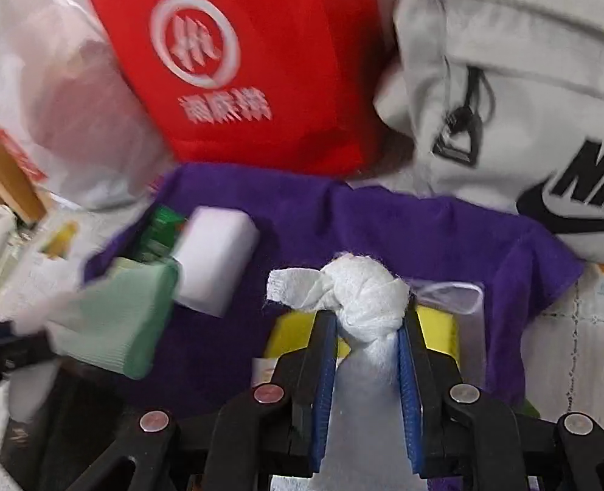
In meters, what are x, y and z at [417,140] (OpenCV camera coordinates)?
(0.081, -0.075, 0.250)

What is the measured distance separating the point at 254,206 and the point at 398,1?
0.637ft

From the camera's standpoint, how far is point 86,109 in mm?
339

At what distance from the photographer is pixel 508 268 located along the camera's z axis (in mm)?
200

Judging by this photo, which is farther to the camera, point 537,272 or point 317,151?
point 317,151

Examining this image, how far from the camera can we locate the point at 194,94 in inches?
12.01

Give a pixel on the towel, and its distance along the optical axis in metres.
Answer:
(420, 226), 0.240 metres

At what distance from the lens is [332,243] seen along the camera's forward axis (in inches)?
10.77

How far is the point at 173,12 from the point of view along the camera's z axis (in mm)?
241

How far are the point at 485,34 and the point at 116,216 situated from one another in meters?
0.42

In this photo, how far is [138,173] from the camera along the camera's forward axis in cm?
40.2

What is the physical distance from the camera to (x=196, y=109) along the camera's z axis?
1.056 feet

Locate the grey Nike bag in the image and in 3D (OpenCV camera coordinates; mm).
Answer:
[603, 129], at (164, -64, 151)

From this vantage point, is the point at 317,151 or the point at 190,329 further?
the point at 317,151

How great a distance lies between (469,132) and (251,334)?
0.658ft

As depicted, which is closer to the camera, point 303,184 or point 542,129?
point 542,129

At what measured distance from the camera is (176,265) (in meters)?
0.20

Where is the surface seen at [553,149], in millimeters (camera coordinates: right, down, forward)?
(142, -55, 174)

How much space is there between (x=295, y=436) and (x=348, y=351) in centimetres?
5.4

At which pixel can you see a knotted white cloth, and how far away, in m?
[365, 299], 0.119 m
